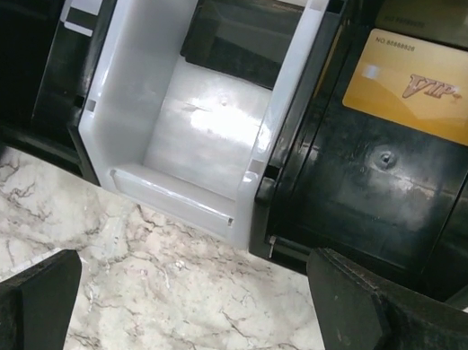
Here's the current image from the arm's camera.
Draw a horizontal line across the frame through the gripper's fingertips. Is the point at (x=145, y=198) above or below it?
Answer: Above.
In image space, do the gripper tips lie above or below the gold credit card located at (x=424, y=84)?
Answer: Below.
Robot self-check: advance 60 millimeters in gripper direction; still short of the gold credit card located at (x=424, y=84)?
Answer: Yes.
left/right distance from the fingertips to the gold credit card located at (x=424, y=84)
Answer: 14.5 centimeters right.
